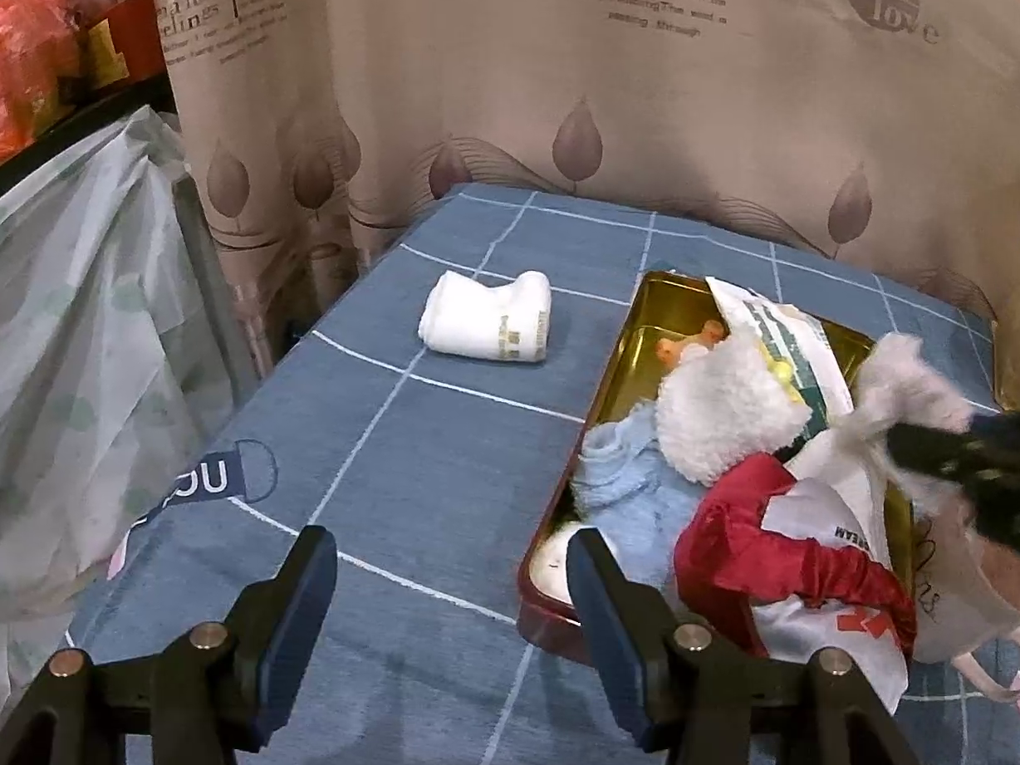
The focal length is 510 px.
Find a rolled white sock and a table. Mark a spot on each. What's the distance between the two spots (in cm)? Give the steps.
Rolled white sock: pixel (488, 325), depth ≈ 31.6 cm
Table: pixel (376, 458), depth ≈ 27.9 cm
Gap in the image plane ≈ 10.2 cm
Depth gap = 31.6 - 27.9 = 3.7 cm
Distance = √(gap in the image plane² + depth gap²) = √(10.2² + 3.7²) = 10.9 cm
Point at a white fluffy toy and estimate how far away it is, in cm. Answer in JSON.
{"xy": [725, 416], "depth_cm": 18.8}
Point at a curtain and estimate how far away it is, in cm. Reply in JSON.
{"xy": [542, 34], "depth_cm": 37.3}
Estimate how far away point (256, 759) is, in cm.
16.6
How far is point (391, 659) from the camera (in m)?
0.200
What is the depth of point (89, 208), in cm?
47.7
